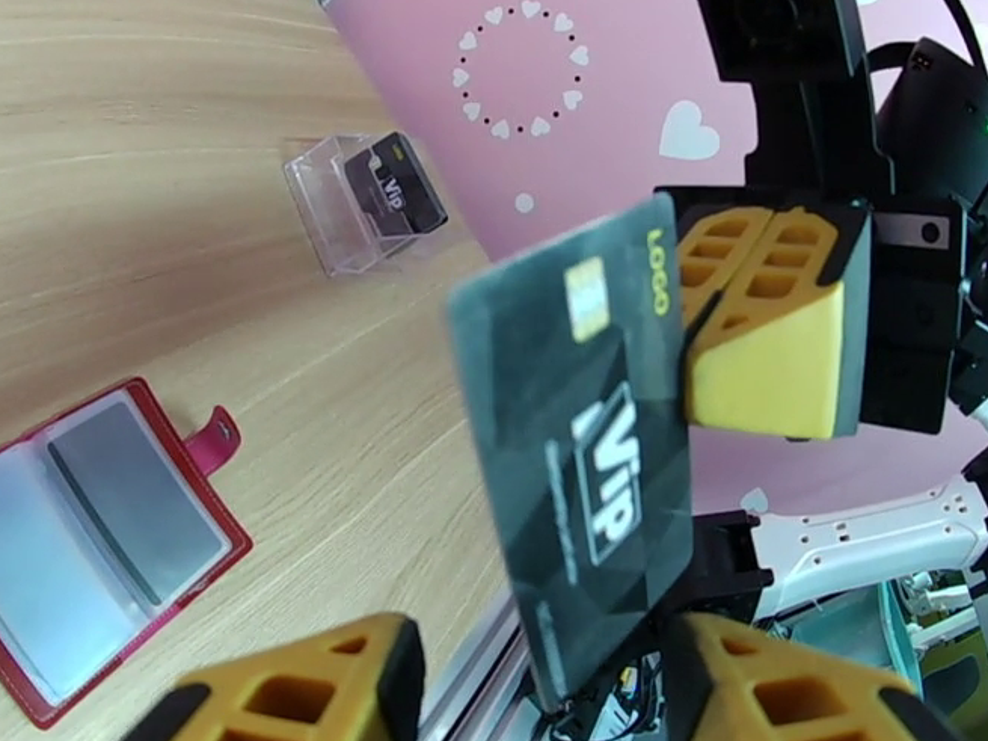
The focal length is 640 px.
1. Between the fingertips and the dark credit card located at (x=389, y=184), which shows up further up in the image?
the dark credit card located at (x=389, y=184)
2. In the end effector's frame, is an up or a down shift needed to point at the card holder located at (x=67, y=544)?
down
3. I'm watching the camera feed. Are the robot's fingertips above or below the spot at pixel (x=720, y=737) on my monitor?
above
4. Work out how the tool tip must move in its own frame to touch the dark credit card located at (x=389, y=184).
left 11.3 cm, down 3.8 cm, forward 42.6 cm
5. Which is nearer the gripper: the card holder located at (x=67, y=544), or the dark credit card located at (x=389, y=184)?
card holder
